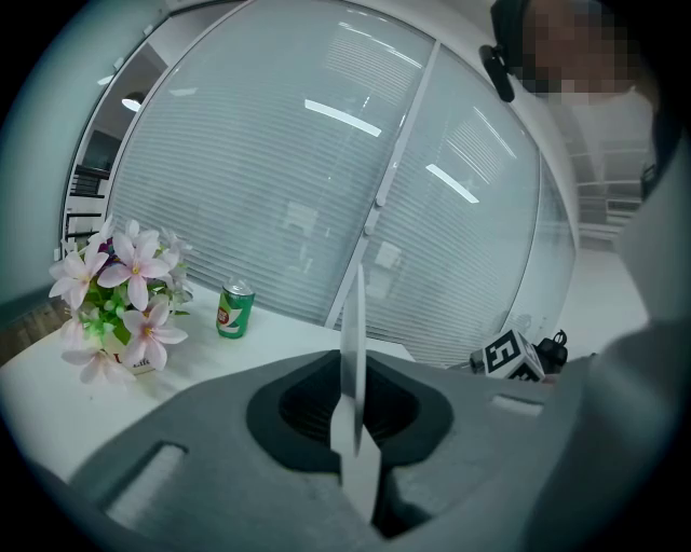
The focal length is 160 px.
Of the spot at pixel [422, 248] and the spot at pixel [307, 180], the one sitting further away is the spot at pixel [422, 248].
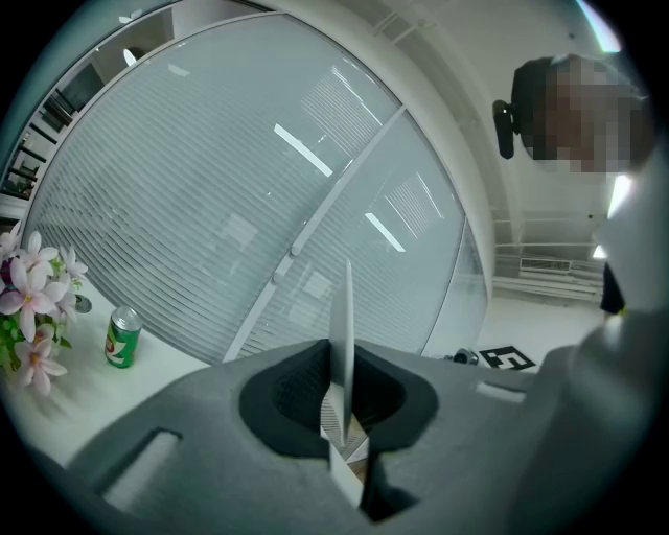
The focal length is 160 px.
Of the spot at pixel [383, 210] and the spot at pixel [465, 191], the one sitting further away is the spot at pixel [465, 191].
